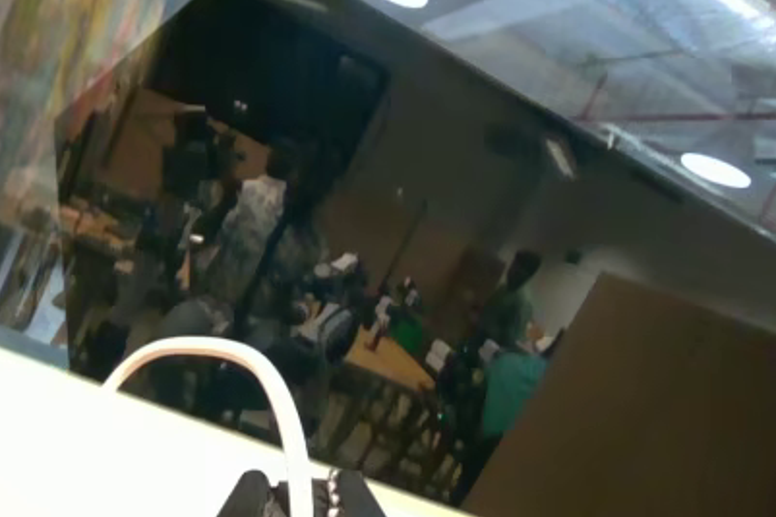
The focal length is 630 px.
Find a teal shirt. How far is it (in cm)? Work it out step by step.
Location: (515, 372)
Edges: (509, 426), (519, 355)
Size in the image = √((519 − 509)² + (426 − 355)²) = 72 px
Physical size ≈ 8.7 cm
Depth = focal length × physical size ÷ size in the image = 630 × 8.7 ÷ 72 = 76.1 cm
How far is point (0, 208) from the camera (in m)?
0.63
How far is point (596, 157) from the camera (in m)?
0.69
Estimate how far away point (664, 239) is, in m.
0.73
